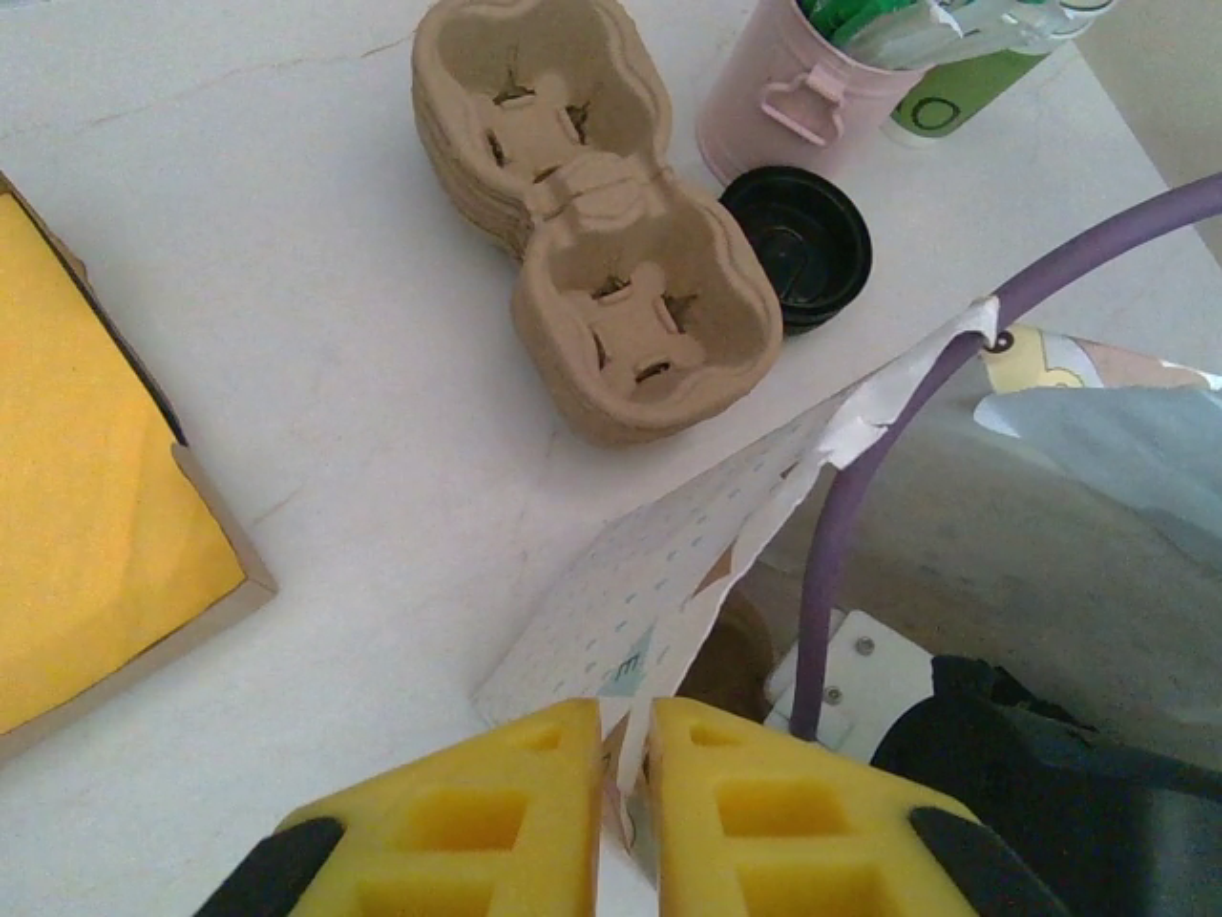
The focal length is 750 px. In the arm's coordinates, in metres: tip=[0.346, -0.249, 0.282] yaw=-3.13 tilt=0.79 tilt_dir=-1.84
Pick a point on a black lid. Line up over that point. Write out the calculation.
Black lid: pixel (808, 234)
Spot straight below the gripper: (466, 708)
Offset right in the picture ≈ 0.173 m
Offset up in the picture ≈ 0.251 m
Picture right, in the arm's axes = (cos(yaw), sin(yaw)) = (cos(-3.13), sin(-3.13)) = (-1.000, -0.012)
Picture up, in the arm's axes = (-sin(yaw), cos(yaw)) = (0.012, -1.000)
Move = offset right * picture right + offset up * picture up = 0.173 * (-1.000, -0.012) + 0.251 * (0.012, -1.000) = (-0.170, -0.253) m
Goal = tip + move = (0.346, -0.249) + (-0.170, -0.253) = (0.176, -0.502) m
Distance to move = sqrt((-0.170)^2 + (-0.253)^2) = 0.305 m
Lined up already (within 0.02 m)? 0.305 >= 0.02, so no
